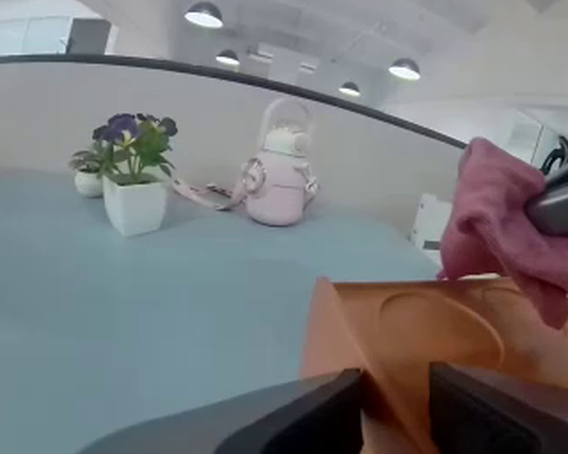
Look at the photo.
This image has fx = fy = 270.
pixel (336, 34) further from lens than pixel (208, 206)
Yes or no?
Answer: yes
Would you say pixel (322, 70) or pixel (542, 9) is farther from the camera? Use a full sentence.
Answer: Between pixel (322, 70) and pixel (542, 9), the one lying at greater depth is pixel (322, 70).
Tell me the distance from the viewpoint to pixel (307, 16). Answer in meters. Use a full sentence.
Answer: The camera sees pixel (307, 16) at a depth of 4.41 m.
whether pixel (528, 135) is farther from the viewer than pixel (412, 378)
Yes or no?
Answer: yes
